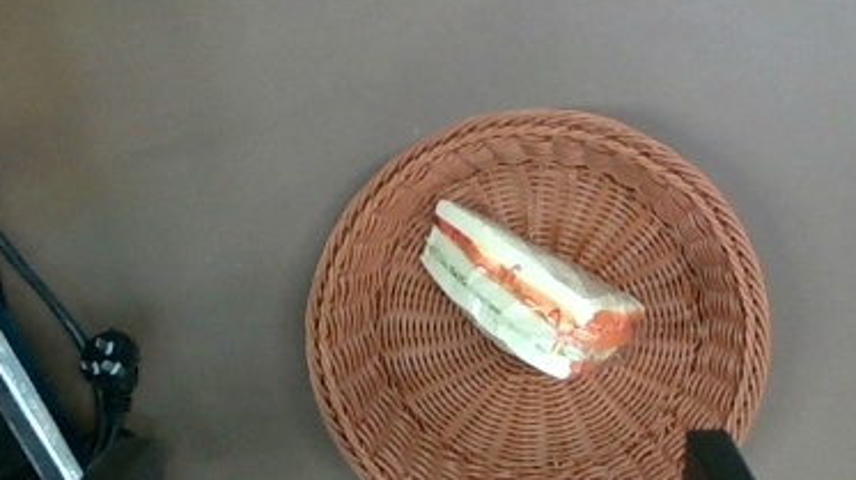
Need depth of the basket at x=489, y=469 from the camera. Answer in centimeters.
61.2 cm or so.
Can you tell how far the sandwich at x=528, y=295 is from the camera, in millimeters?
That's 511 mm.
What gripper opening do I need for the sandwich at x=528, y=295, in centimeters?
My estimate is 5.8 cm.
